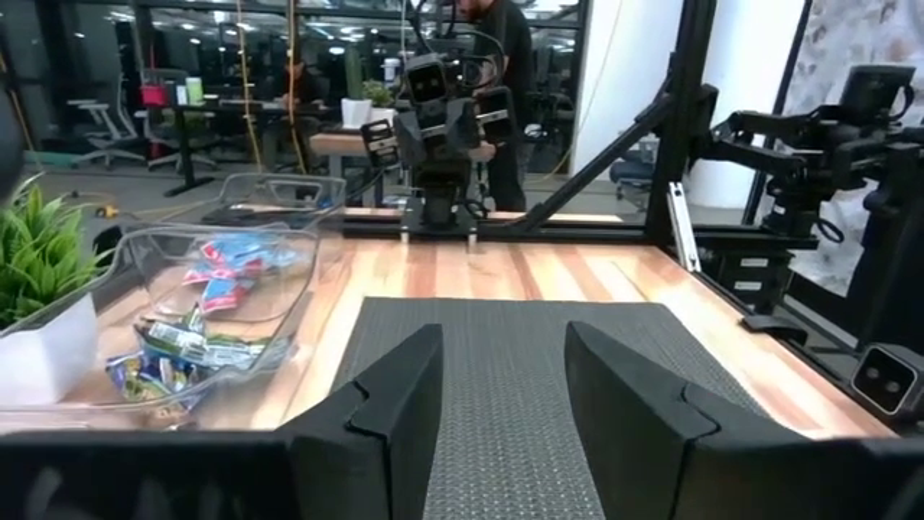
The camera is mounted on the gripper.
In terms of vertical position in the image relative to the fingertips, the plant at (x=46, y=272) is further up.
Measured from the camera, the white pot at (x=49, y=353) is 33.7 cm away.
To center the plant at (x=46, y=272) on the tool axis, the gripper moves 31.1 cm left and 6.3 cm down.
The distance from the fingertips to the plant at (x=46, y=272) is 38.2 cm.
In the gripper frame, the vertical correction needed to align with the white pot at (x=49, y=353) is 12.0 cm down.
